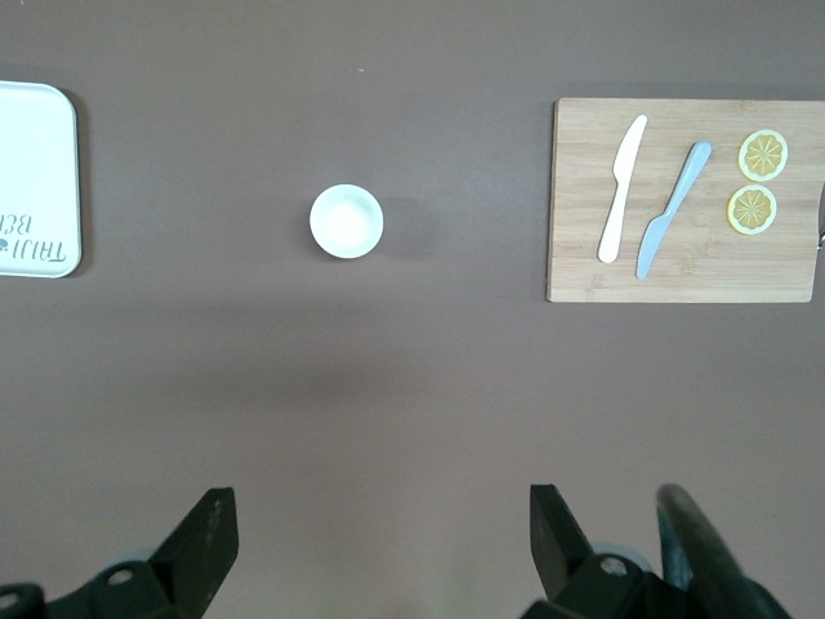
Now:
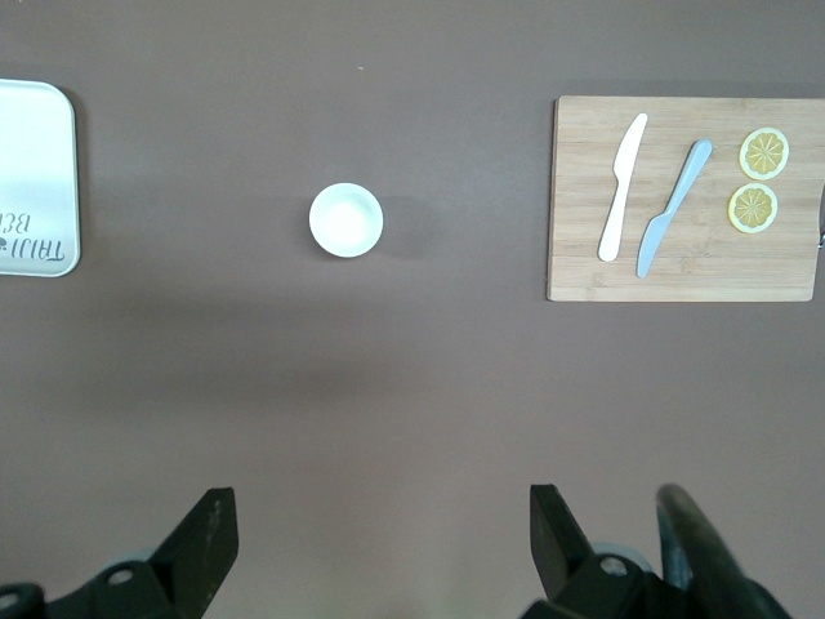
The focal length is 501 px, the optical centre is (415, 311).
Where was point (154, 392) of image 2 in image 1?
[154, 393]
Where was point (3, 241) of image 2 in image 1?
[4, 242]
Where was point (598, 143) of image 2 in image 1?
[598, 145]
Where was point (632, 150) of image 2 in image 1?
[631, 151]
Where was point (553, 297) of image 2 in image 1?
[553, 298]
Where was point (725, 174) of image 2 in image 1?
[724, 176]
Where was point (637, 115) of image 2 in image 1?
[636, 117]
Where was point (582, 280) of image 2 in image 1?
[581, 281]
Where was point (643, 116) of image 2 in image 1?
[643, 118]
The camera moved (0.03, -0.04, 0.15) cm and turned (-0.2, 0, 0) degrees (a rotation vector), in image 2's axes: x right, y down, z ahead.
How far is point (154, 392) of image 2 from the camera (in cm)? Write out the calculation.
Match in image 1: (154, 393)
Lens distortion: small
With the camera's turn undone = (154, 393) rotated by (0.2, 0, 0) degrees = (154, 391)
Parallax in y = 391 - 392 = -1 px, too small to triangulate
Depth ~ 62.4 cm
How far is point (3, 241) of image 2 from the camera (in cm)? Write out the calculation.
Match in image 1: (4, 242)
Lens distortion: small
With the camera's turn undone = (4, 242) rotated by (0.2, 0, 0) degrees = (4, 240)
Parallax in x = 4 - 3 = 1 px, too small to triangulate
Depth ~ 59.2 cm
